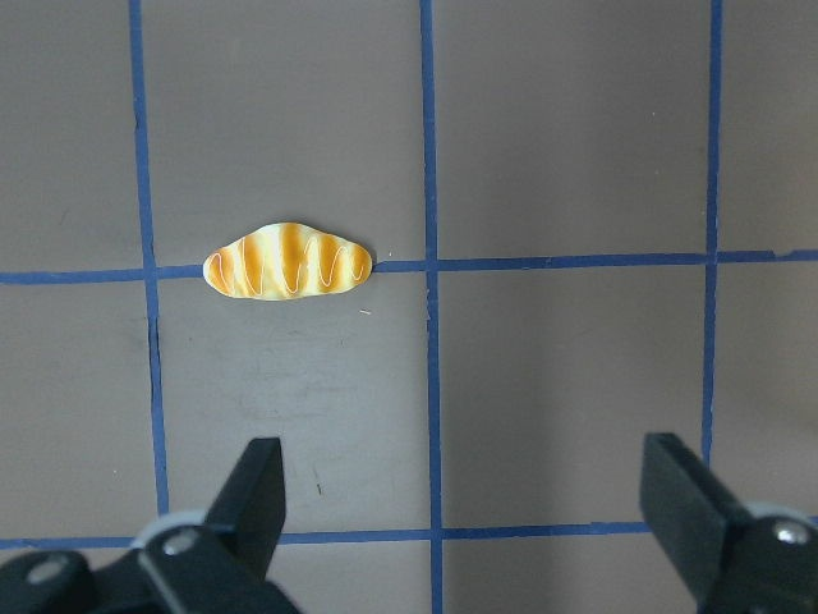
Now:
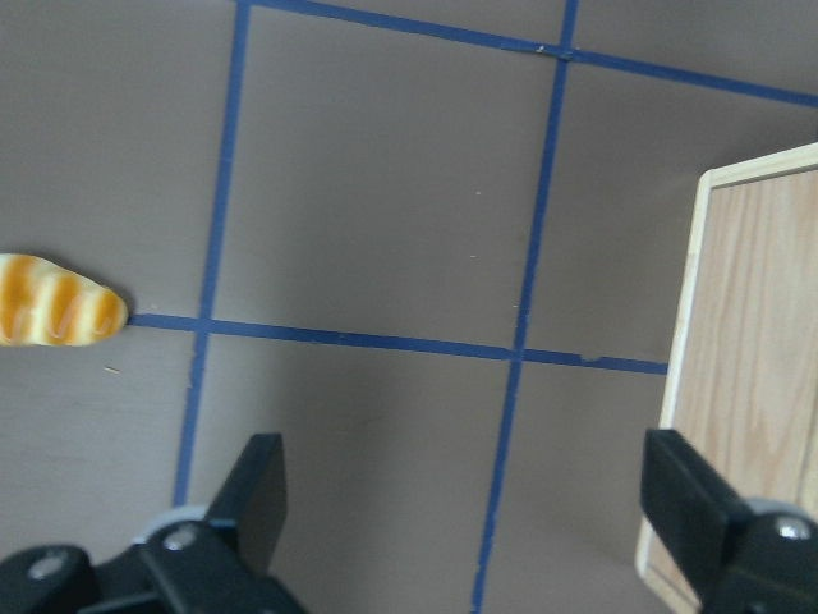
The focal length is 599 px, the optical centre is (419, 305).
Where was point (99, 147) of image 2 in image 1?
[333, 130]
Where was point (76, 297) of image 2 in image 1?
[336, 251]
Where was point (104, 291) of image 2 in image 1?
[353, 245]
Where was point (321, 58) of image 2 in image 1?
[502, 20]
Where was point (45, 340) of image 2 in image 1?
[318, 290]
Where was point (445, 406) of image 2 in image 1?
[649, 312]
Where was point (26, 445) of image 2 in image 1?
[308, 380]
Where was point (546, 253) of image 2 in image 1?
[727, 160]
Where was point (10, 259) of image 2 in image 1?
[282, 226]
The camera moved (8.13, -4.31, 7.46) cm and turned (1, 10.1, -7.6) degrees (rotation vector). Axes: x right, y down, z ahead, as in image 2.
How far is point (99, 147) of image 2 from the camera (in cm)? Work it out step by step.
In image 1: (333, 130)
Lens distortion: small
Corrected for the turn = (333, 130) rotated by (-1, -10.1, 7.6) degrees = (247, 117)
Parallax in x = 247 − 99 = 148 px
Pixels from centre = 247 − 419 = -172 px
Depth = (focal length × move right − pixels from centre × move ahead) ÷ parallax = (599 × 8.13 − (-172) × 7.46) ÷ 148 = (4869.87 − (-1283.12)) ÷ 148 = 6152.99 ÷ 148 = 41.6 cm
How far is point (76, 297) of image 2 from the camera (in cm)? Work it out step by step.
In image 1: (336, 251)
Lens distortion: small
Corrected for the turn = (336, 251) rotated by (-1, -10.1, 7.6) degrees = (233, 241)
Parallax in x = 233 − 76 = 157 px
Pixels from centre = 233 − 419 = -186 px
Depth = (focal length × move right − pixels from centre × move ahead) ÷ parallax = (599 × 8.13 − (-186) × 7.46) ÷ 157 = (4869.87 − (-1387.56)) ÷ 157 = 6257.43 ÷ 157 = 39.9 cm
